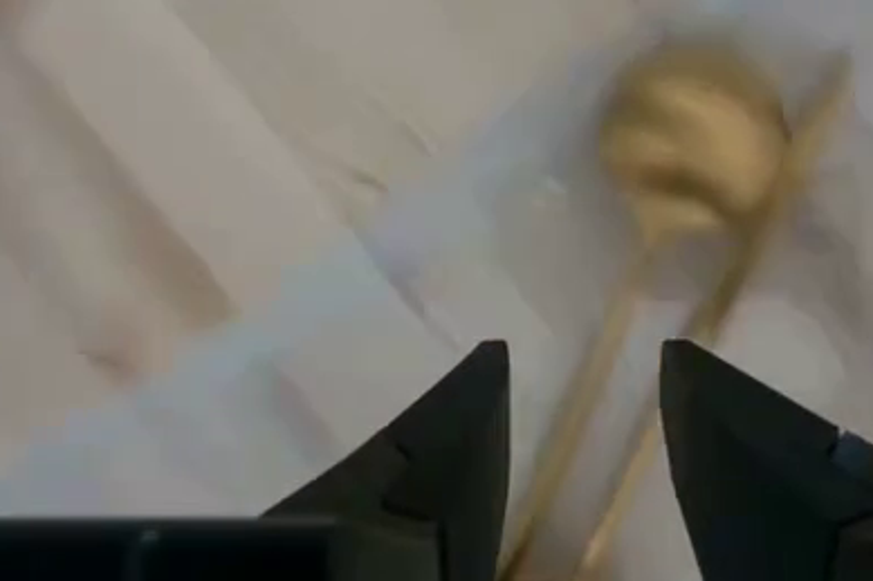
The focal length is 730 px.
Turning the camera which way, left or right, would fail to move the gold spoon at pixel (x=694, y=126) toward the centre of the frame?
left
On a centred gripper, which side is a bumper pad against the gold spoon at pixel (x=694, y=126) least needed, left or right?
left
